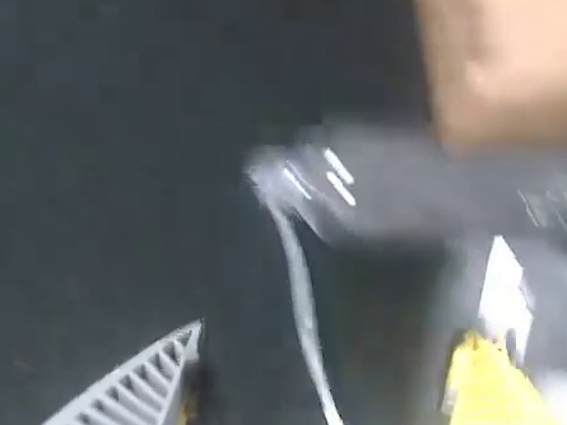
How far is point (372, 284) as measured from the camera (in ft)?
0.748

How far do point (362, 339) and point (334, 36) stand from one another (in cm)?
14.3

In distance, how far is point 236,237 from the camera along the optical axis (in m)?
0.254

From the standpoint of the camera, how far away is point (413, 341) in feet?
0.706

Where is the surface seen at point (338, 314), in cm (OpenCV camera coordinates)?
(2.2, 4.1, 22.8)

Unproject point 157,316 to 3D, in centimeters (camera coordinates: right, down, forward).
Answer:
(-5.6, 4.6, 25.2)

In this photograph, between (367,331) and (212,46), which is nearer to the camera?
(367,331)

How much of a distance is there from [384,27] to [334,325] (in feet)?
0.456

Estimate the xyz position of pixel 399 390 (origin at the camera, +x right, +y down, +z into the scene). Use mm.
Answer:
(43, 66, 211)

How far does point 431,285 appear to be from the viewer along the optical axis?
0.221m

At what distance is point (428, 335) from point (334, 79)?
0.405 ft

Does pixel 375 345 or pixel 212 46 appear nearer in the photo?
pixel 375 345

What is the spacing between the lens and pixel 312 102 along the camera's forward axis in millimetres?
267

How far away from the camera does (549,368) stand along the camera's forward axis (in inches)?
7.82

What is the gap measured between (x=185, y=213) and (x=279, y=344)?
3.18 inches

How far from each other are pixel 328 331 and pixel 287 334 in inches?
0.67

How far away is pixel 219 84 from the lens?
0.294 m

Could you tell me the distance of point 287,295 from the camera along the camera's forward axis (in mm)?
237

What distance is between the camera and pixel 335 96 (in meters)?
0.265
